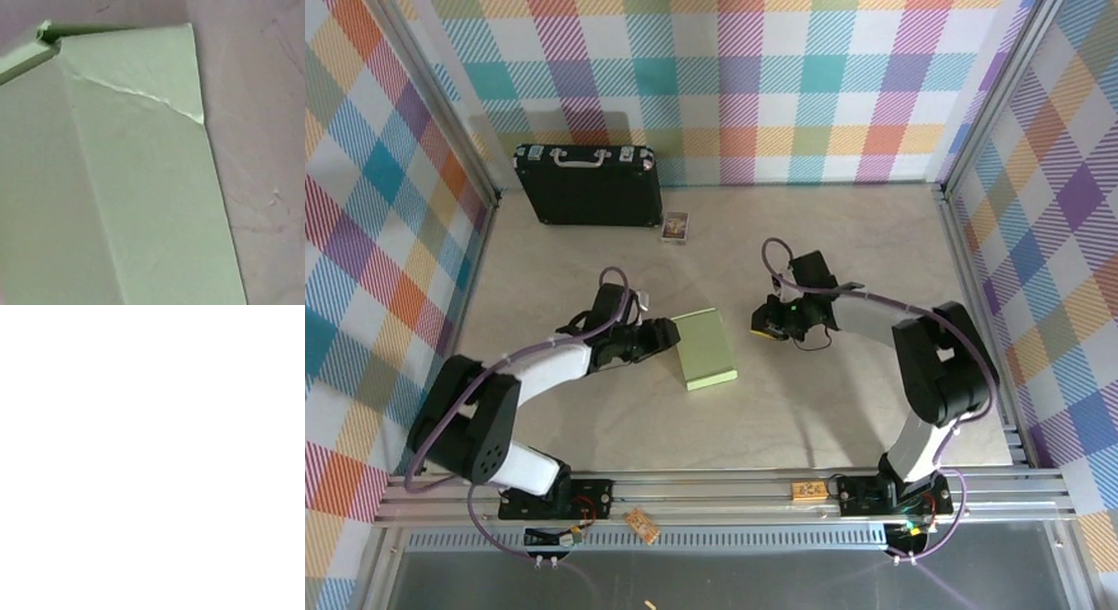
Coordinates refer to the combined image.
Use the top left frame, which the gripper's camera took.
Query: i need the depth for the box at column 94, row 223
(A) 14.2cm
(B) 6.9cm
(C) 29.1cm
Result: A
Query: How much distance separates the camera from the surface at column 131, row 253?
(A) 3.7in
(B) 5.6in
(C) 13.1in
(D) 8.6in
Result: B
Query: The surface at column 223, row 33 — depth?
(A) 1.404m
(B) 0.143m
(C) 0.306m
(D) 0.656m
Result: B
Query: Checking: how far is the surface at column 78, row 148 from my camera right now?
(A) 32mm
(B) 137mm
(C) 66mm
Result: B
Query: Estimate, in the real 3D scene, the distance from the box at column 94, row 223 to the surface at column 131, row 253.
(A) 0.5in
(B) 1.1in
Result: A
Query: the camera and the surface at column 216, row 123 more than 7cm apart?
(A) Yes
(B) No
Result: A
